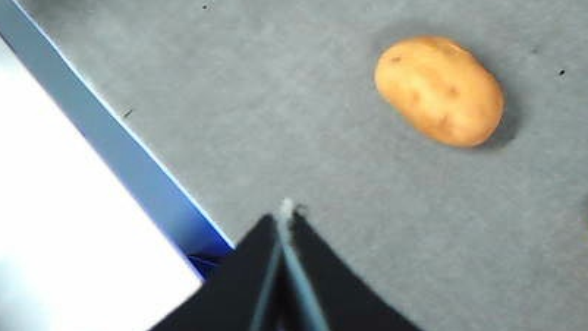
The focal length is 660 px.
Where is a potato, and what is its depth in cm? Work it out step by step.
Location: (427, 75)
Edges: (393, 44), (490, 136)
Apparent size = √((490 − 393)² + (136 − 44)²) = 134 px
Actual size ≈ 8.9 cm
Distance = focal length × actual size / apparent size = 660 × 8.9 / 134 = 43.8 cm
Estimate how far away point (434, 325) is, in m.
0.424
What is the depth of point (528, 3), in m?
0.496
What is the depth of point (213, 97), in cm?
51.7
